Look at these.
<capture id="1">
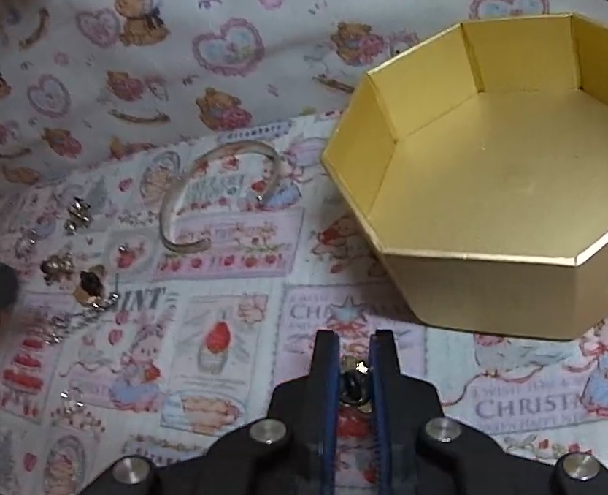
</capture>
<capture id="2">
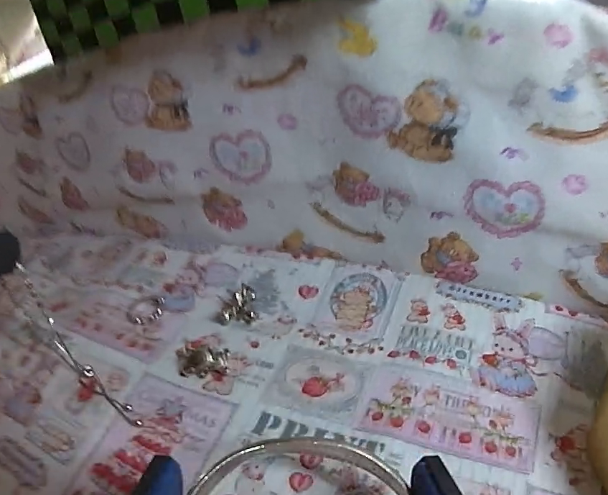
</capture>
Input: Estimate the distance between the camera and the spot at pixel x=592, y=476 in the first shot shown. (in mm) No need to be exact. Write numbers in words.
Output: fifty-six millimetres
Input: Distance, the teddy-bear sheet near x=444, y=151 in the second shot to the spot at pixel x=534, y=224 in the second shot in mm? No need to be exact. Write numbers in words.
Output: fifty-two millimetres
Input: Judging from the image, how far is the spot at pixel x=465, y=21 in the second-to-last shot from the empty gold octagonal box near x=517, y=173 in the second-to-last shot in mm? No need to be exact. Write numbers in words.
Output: sixty-eight millimetres
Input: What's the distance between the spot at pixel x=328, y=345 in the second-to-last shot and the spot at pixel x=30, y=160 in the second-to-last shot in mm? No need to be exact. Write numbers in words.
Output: two hundred ninety-one millimetres
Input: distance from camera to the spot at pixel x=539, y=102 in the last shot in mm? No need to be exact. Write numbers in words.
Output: one hundred forty-eight millimetres
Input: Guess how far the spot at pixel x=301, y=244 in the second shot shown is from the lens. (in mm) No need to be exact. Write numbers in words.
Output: two hundred forty-six millimetres
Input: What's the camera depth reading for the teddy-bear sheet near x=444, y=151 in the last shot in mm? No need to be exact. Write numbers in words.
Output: one hundred seventy-nine millimetres
